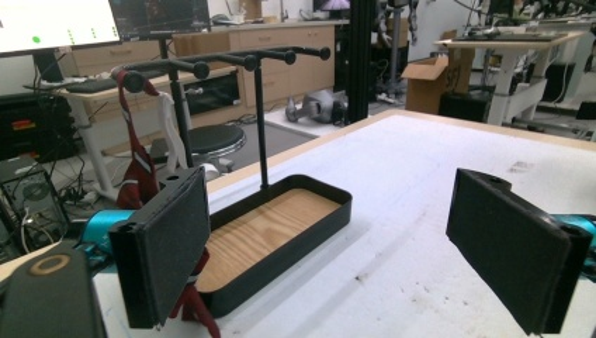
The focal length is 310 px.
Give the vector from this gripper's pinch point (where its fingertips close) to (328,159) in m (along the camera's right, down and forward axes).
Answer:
(0.041, -0.023, 0.403)

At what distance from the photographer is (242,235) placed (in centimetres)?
32.9

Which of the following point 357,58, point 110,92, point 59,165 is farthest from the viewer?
point 59,165

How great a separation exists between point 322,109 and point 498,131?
1.994m

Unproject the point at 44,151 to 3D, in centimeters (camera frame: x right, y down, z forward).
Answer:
(-184.8, -12.7, 220.1)

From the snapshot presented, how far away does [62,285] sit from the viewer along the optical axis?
0.178ft

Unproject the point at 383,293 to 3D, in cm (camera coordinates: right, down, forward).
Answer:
(7.3, 10.8, 26.3)

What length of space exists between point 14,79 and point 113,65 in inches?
31.37

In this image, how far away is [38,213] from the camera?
51.08 inches

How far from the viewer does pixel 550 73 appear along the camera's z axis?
2.636 meters

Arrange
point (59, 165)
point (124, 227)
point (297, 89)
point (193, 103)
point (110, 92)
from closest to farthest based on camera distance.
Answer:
point (124, 227)
point (110, 92)
point (59, 165)
point (193, 103)
point (297, 89)

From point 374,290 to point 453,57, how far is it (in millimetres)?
2335

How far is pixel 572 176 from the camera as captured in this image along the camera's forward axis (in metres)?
0.429

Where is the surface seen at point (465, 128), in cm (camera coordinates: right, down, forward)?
(34.3, -8.2, 62.1)

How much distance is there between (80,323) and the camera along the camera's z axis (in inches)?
1.81

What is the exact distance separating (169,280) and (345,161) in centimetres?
45.1

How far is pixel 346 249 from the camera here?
315 millimetres

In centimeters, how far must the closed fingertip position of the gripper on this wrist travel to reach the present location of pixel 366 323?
17.4

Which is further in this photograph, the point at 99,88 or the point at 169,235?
the point at 99,88

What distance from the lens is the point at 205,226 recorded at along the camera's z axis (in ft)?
0.326

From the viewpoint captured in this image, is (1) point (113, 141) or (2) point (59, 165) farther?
(2) point (59, 165)

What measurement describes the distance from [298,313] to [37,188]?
151.1cm

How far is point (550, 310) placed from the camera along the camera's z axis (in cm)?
6.4

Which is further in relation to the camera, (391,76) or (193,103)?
(391,76)

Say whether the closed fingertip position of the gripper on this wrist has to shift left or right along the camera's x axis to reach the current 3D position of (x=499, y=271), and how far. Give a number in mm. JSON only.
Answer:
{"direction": "right", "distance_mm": 43}

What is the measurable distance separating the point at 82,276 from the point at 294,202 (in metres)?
0.330

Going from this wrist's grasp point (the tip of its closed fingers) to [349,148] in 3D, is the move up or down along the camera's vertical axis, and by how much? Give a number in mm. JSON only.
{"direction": "up", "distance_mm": 44}
